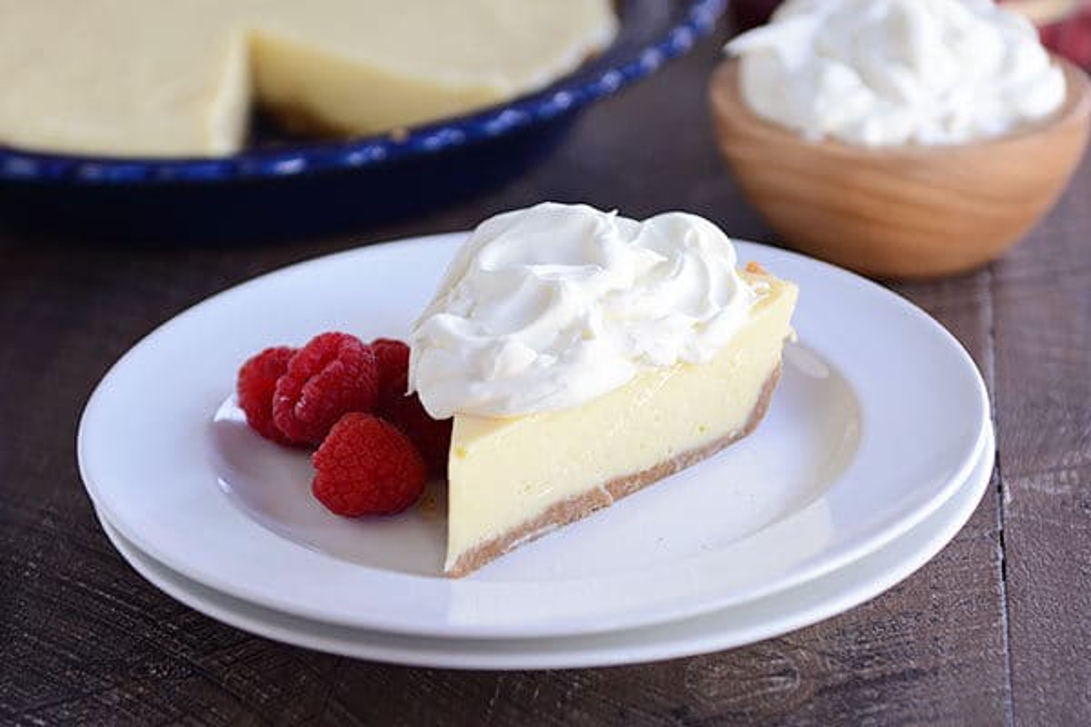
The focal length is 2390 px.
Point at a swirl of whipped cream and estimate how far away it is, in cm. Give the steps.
Location: (573, 308)
Opposite edges: (413, 351), (733, 264)
Size in pixels = sqrt((733 - 413)^2 + (351 - 264)^2) = 332 px
True size ≈ 7.1 cm
Distance from the camera = focal length * true size / size in pixels = 2390 * 7.1 / 332 = 51.1 cm
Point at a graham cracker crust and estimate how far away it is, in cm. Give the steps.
Location: (608, 491)
Opposite edges: (448, 575), (779, 378)
Size in pixels = sqrt((779 - 448)^2 + (575 - 378)^2) = 385 px
True size ≈ 8.3 cm
Distance from the camera = focal length * true size / size in pixels = 2390 * 8.3 / 385 = 51.5 cm
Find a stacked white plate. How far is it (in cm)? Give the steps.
Location: (573, 584)
Opposite edges: (93, 489), (988, 475)
Size in pixels = sqrt((988 - 93)^2 + (489 - 475)^2) = 895 px
True size ≈ 19.0 cm
Distance from the camera = focal length * true size / size in pixels = 2390 * 19.0 / 895 = 50.7 cm
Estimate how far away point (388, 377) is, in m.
0.55
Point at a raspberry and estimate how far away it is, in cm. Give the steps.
Location: (368, 468)
Opposite edges: (311, 458), (426, 478)
Size in pixels = sqrt((426 - 311)^2 + (478 - 458)^2) = 117 px
True size ≈ 2.5 cm
Distance from the camera = focal length * true size / size in pixels = 2390 * 2.5 / 117 = 51.1 cm
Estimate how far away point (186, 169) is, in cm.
65.1
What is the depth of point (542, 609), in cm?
46.3
